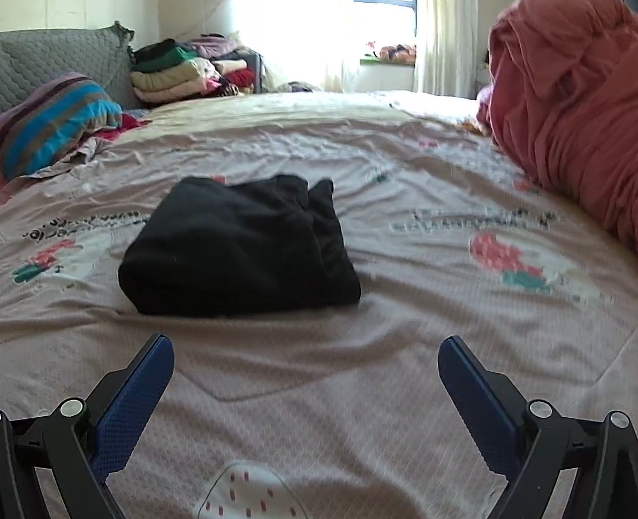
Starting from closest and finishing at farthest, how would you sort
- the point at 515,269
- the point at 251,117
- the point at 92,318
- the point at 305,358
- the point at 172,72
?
the point at 305,358, the point at 92,318, the point at 515,269, the point at 251,117, the point at 172,72

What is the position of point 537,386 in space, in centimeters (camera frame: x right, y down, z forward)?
(14.8, 8.7, 17.4)

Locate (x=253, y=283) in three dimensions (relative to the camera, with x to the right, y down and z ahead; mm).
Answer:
(-50, 19, 248)

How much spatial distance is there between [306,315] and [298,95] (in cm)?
163.2

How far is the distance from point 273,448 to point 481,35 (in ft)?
11.306

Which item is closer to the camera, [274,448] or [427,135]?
[274,448]

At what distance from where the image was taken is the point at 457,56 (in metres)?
2.356

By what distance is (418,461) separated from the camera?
14.7 cm

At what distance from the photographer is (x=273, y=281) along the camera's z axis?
0.254 meters

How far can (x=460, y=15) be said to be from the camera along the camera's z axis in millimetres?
2121

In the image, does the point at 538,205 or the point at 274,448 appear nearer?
the point at 274,448

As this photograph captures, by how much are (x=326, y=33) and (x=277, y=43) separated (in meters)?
0.435

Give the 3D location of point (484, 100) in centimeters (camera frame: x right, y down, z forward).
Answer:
(54.7, -51.0, 88.3)

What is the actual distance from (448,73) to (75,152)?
2910mm

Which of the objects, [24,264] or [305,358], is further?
[24,264]

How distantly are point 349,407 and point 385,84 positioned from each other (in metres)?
2.968

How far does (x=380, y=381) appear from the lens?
198 millimetres

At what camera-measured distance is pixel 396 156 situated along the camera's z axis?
2.021 feet

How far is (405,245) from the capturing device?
35.0 centimetres

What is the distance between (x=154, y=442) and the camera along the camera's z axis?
15.5cm

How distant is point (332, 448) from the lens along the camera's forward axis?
6.24 inches

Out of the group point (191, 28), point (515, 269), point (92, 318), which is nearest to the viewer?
point (92, 318)

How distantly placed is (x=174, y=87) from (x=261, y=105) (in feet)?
2.621
